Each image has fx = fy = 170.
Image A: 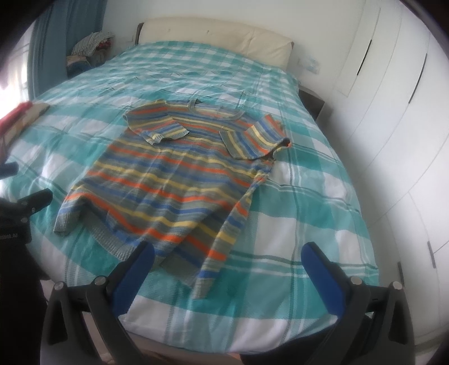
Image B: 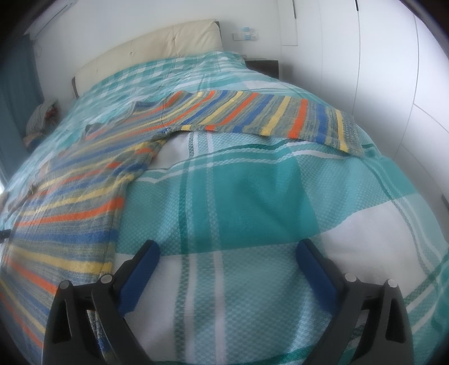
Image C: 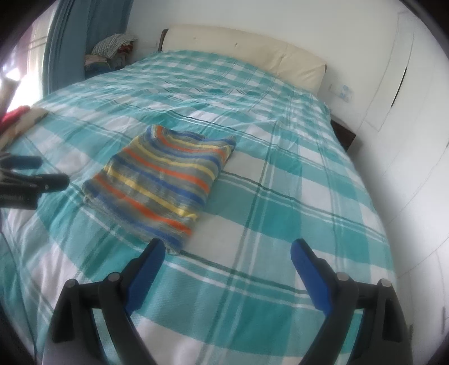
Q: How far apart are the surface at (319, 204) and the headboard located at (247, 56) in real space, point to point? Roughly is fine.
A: 1499mm
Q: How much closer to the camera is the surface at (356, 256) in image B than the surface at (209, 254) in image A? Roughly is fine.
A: 139mm
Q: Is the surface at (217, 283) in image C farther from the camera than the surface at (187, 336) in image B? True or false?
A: true
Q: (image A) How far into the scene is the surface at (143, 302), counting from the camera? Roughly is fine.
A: 174mm
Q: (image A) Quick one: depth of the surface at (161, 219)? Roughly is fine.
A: 234mm
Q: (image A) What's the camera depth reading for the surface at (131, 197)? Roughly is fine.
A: 248mm
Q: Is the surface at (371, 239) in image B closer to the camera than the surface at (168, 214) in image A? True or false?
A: true
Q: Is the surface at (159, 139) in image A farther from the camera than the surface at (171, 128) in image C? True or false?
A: false
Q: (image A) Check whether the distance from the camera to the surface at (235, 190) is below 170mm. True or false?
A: false
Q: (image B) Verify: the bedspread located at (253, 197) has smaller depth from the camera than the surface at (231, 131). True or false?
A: true
